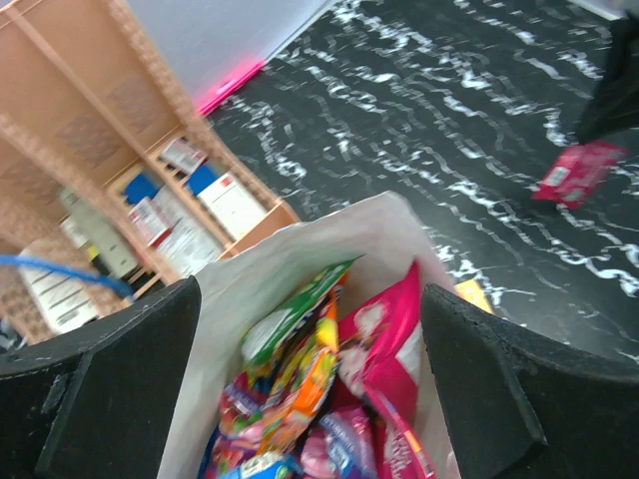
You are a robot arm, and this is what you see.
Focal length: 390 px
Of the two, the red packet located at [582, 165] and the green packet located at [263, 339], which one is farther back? the red packet
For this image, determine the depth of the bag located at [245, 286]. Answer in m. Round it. 0.34 metres
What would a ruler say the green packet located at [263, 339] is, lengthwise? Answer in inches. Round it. 5 inches
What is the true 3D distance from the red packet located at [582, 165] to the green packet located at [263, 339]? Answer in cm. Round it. 41 centimetres
